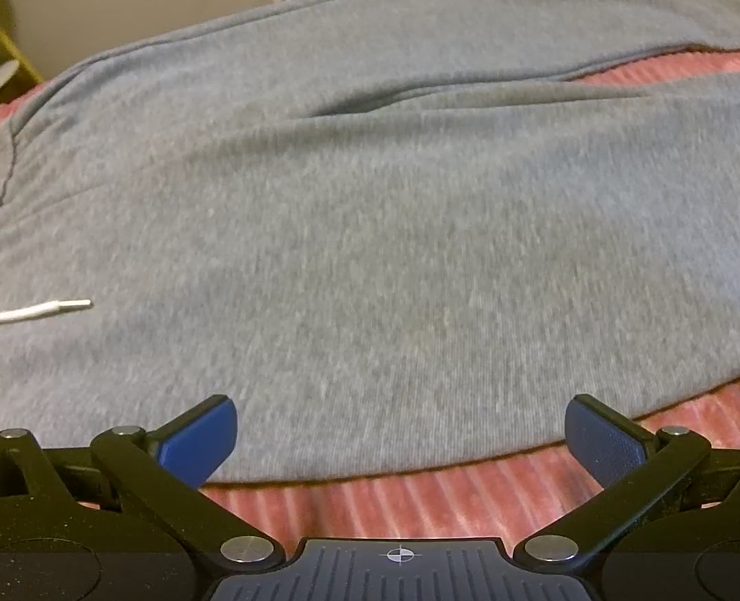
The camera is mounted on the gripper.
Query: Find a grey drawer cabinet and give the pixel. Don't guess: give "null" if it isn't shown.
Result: null
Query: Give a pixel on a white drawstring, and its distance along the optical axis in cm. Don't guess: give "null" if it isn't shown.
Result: (17, 315), 26 centimeters
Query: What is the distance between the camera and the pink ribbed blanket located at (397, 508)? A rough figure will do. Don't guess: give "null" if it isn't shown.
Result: Judging by eye, the pink ribbed blanket located at (397, 508) is 18 centimeters from the camera.
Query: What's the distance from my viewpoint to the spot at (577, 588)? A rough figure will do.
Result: From the viewpoint of this photo, the spot at (577, 588) is 5 centimeters away.
